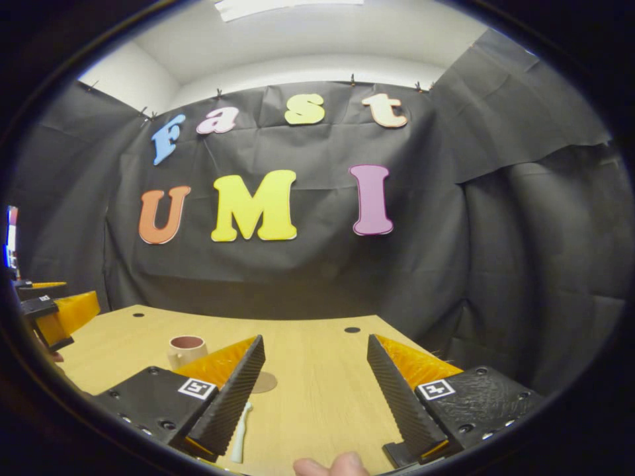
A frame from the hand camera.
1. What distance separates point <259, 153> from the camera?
34.9 in
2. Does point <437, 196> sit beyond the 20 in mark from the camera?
yes
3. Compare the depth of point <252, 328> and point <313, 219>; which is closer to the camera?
point <252, 328>
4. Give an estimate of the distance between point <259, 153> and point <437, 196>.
32.4 in
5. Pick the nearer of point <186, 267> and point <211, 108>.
point <186, 267>
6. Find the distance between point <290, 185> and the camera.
33.0 in
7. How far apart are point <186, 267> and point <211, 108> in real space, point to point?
44.0 in
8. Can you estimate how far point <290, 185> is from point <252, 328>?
25.1 in
